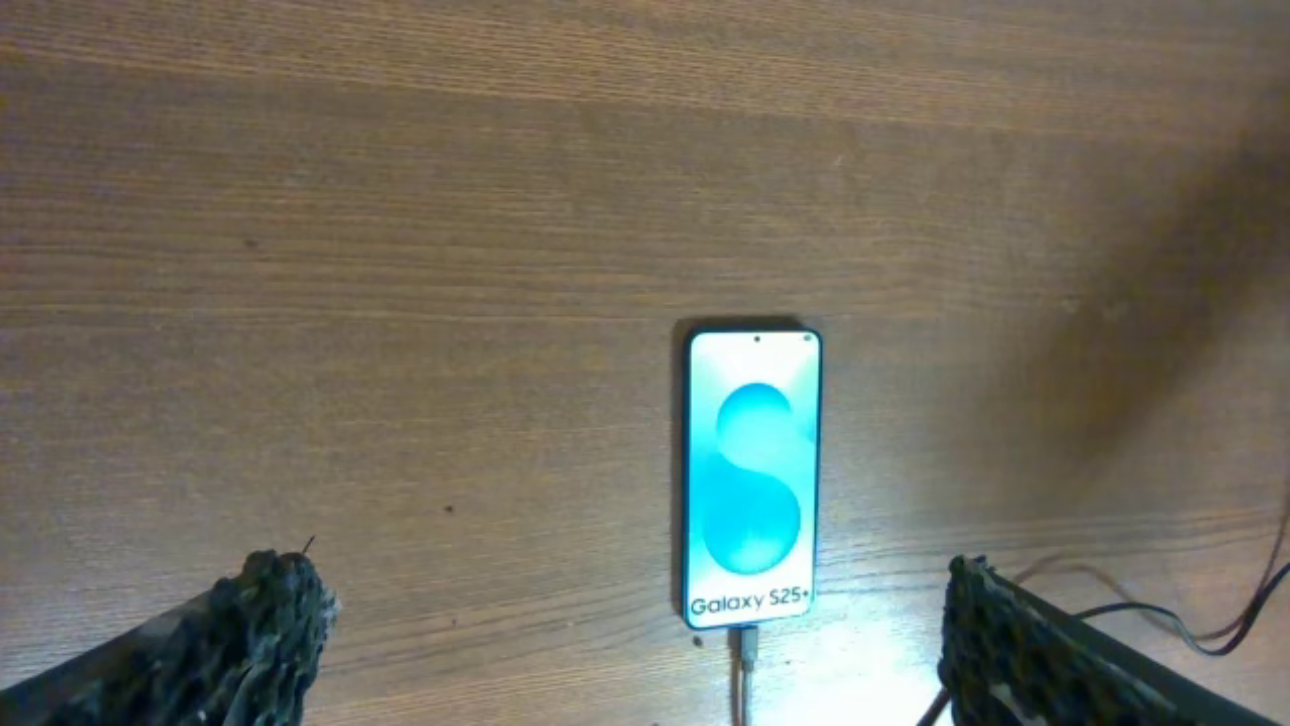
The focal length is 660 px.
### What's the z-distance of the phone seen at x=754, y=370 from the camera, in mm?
337

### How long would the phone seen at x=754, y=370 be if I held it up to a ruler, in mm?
156

